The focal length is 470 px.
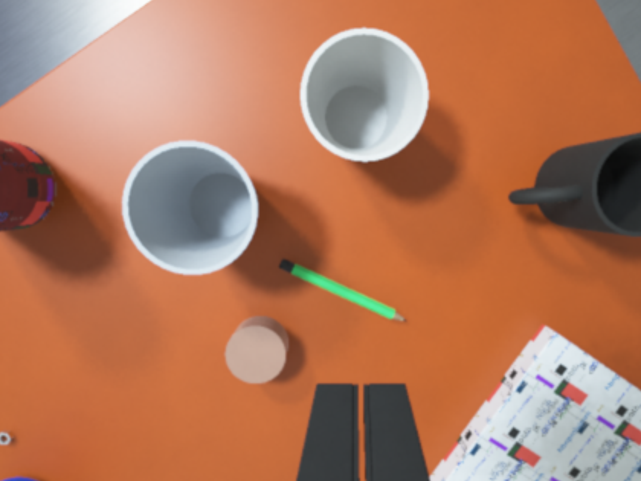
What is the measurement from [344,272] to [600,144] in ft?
0.667

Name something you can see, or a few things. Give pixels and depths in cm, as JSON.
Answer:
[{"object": "mug", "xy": [626, 185], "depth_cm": 35.2}, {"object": "cylinder", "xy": [257, 350], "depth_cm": 35.9}, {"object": "nut", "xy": [2, 437], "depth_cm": 39.7}, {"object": "cup", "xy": [363, 95], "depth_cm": 36.4}, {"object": "pencil", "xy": [339, 289], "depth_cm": 37.5}, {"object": "box", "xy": [556, 448], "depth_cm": 36.9}]

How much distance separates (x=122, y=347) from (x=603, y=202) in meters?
0.405

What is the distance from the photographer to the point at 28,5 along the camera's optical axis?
119.7 centimetres

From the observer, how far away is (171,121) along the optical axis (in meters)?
0.372

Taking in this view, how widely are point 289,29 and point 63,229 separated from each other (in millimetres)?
233

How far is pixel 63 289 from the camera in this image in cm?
38.6

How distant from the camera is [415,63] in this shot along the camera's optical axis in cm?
28.2

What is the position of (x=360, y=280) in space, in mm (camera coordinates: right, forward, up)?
(33, 382, -32)

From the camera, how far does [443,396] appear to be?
0.391 m

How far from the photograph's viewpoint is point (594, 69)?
364mm

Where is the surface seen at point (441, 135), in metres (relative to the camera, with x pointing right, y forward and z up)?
(0.096, 0.370, 0.083)

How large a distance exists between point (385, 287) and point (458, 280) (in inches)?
2.38

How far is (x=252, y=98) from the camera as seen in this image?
370 millimetres

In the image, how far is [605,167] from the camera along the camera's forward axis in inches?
14.45
